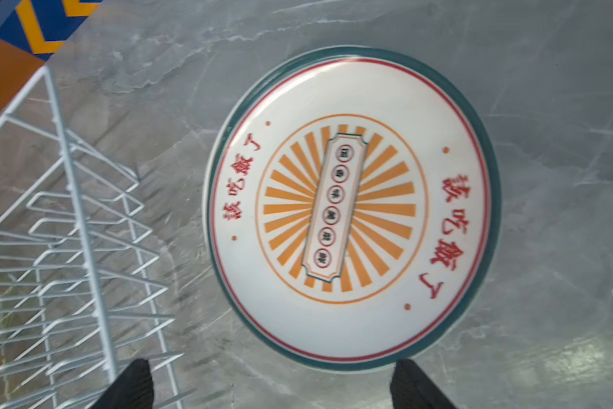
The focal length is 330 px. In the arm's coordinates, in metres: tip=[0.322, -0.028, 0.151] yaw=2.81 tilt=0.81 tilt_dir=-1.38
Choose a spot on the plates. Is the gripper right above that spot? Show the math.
Plates: at (351, 209)
Where the gripper would land: (358, 320)
Offset right in the picture ~ -0.002 m
Offset up in the picture ~ 0.061 m
Picture right, in the arm's axes = (cos(yaw), sin(yaw)) = (cos(2.81), sin(2.81)) = (-0.946, 0.326)
Picture up, in the arm's axes = (-sin(yaw), cos(yaw)) = (-0.326, -0.946)
Move = offset right * picture right + offset up * picture up = -0.002 * (-0.946, 0.326) + 0.061 * (-0.326, -0.946) = (-0.018, -0.058) m
Target = tip + move = (0.322, -0.028) + (-0.018, -0.058) = (0.304, -0.086) m
Length of the move = sqrt((-0.018)**2 + (-0.058)**2) = 0.061 m
Lined up (within 0.02 m)? 0.061 >= 0.02, so no
